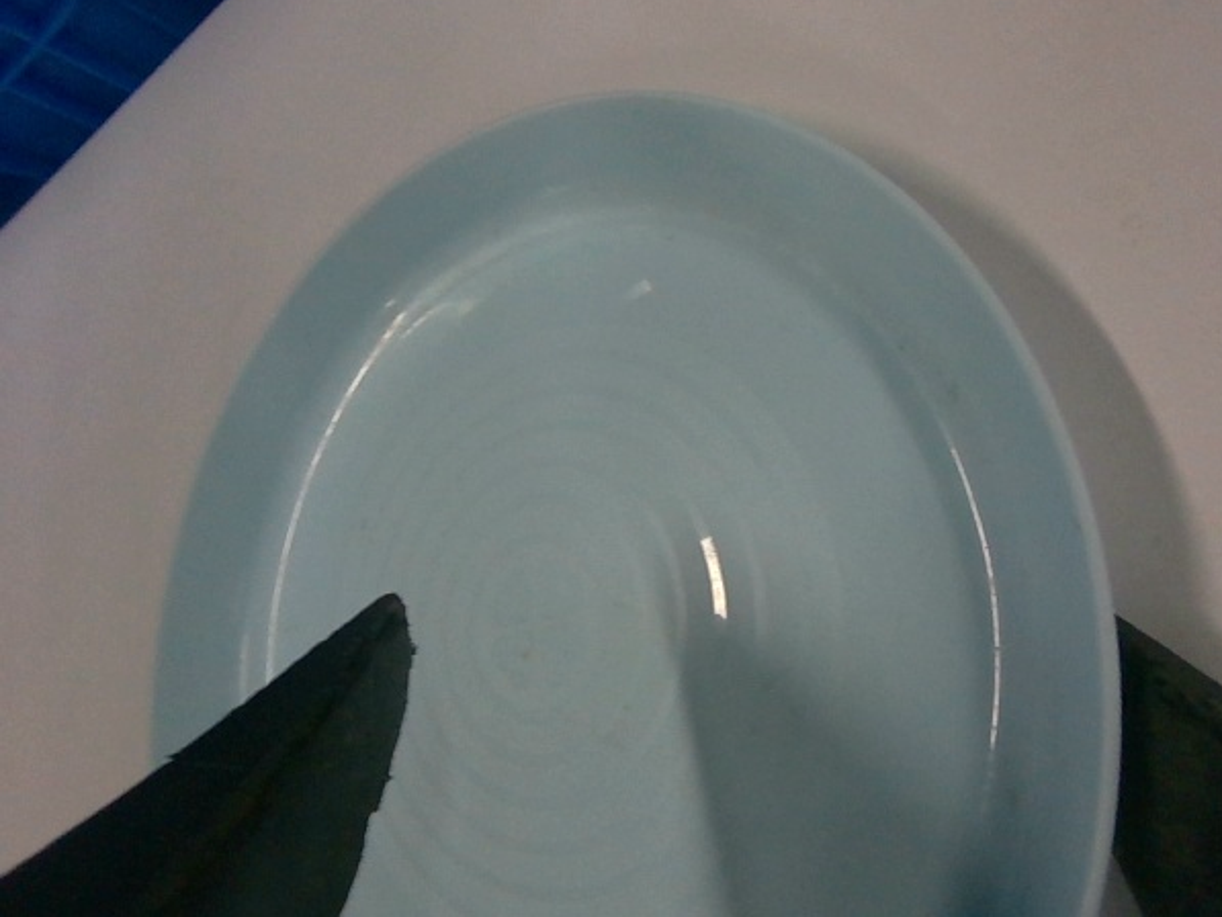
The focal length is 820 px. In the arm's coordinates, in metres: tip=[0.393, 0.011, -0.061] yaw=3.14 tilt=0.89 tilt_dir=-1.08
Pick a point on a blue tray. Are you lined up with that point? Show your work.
Blue tray: at (637, 490)
Spot straight below the gripper: (802, 630)
Offset right in the image ≈ -0.029 m
Offset up in the image ≈ 0.023 m
Image right, in the arm's axes = (cos(yaw), sin(yaw)) = (cos(3.14), sin(3.14)) = (-1.000, 0.002)
Image up, in the arm's axes = (-sin(yaw), cos(yaw)) = (-0.002, -1.000)
Move = offset right * image right + offset up * image up = -0.029 * (-1.000, 0.002) + 0.023 * (-0.002, -1.000) = (0.029, -0.023) m
Target = tip + move = (0.393, 0.011) + (0.029, -0.023) = (0.422, -0.012) m
Distance to move = sqrt(0.029^2 + (-0.023)^2) = 0.037 m
Lined up (within 0.02 m)? 0.037 >= 0.02, so no
